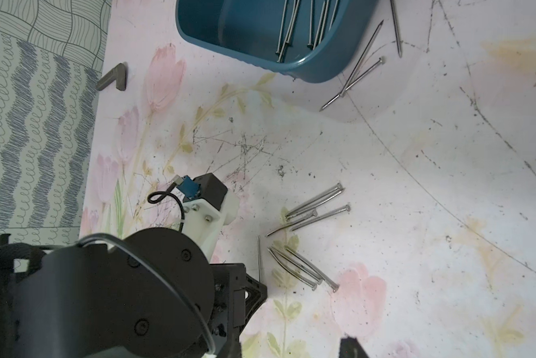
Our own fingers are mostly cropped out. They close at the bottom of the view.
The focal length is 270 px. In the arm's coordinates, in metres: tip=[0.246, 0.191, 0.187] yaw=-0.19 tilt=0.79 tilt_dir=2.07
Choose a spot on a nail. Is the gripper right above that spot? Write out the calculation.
Nail: at (343, 209)
Where the gripper would land: (394, 282)
Error right in the picture ≈ -0.046 m
Error up in the picture ≈ 0.063 m
Picture right, in the arm's axes = (cos(yaw), sin(yaw)) = (cos(-0.19), sin(-0.19)) = (0.982, -0.189)
Picture up, in the arm's axes = (-sin(yaw), cos(yaw)) = (0.189, 0.982)
Move = error right × picture right + error up × picture up = -0.046 × (0.982, -0.189) + 0.063 × (0.189, 0.982) = (-0.033, 0.071) m
Target = tip + move = (0.246, 0.191) + (-0.033, 0.071) = (0.213, 0.262) m
Length of the move = √((-0.033)² + 0.071²) = 0.078 m
Lined up (within 0.02 m)? 0.078 ≥ 0.02, so no
